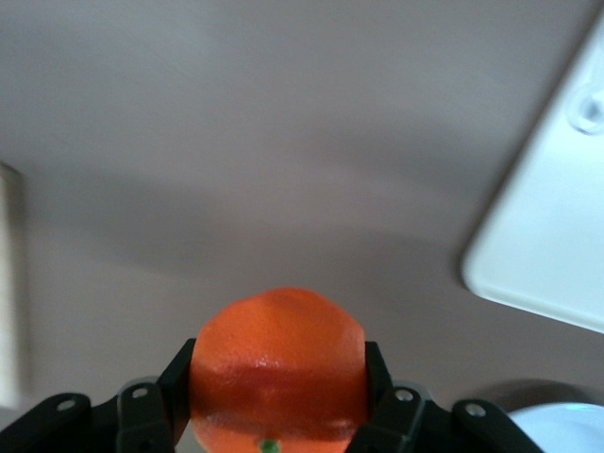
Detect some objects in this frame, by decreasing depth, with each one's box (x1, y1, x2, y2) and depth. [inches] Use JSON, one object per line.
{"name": "white bowl", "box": [510, 403, 604, 453], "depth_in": 15.3}
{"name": "white cutting board", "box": [462, 14, 604, 332], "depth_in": 12.5}

